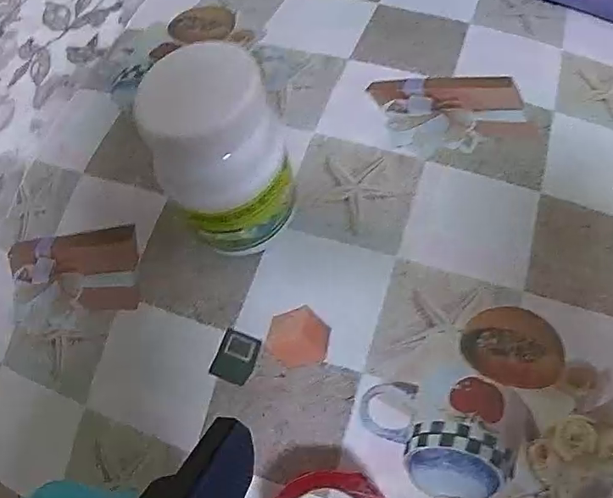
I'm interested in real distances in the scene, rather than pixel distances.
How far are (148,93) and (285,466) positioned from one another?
0.552 ft

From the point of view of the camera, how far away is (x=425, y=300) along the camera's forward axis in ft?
0.81

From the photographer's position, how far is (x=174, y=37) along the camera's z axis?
0.35 metres

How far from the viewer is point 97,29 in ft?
1.20

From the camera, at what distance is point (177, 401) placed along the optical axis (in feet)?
0.79

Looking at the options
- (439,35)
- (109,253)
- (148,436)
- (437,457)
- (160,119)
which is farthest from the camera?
(439,35)

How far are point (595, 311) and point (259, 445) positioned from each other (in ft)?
0.59

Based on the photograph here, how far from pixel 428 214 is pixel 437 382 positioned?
3.47 inches

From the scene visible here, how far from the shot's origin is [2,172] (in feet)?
1.04

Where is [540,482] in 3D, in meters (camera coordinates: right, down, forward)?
(0.103, 0.108, 0.204)

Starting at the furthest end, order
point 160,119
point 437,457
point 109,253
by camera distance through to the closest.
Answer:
point 109,253 → point 437,457 → point 160,119

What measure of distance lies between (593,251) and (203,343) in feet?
0.69

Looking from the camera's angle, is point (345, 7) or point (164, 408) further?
point (345, 7)

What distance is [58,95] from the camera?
340 millimetres

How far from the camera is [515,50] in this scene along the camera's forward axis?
1.016 ft

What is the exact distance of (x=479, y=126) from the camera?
0.940ft

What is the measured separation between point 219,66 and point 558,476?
0.23m

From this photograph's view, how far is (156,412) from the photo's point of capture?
9.49 inches

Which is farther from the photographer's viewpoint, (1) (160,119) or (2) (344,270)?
(2) (344,270)

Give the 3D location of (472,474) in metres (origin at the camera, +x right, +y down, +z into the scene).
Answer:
(0.072, 0.102, 0.210)

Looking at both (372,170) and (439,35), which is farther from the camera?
(439,35)

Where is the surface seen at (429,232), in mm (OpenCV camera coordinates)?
(63, -9, 262)

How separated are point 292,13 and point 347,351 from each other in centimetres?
23.9
